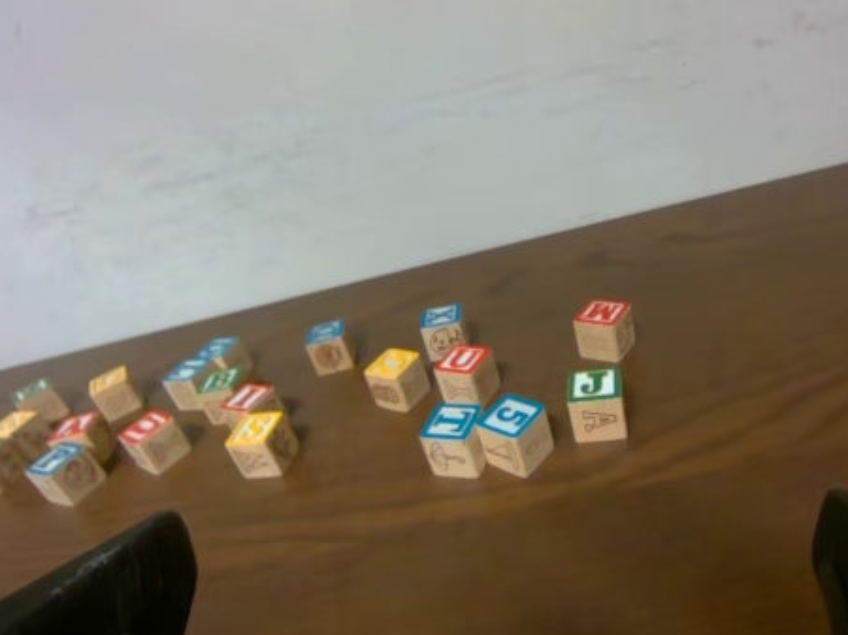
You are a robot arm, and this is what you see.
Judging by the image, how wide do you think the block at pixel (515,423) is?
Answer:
4.5 cm
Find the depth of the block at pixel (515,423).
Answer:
33.6 cm
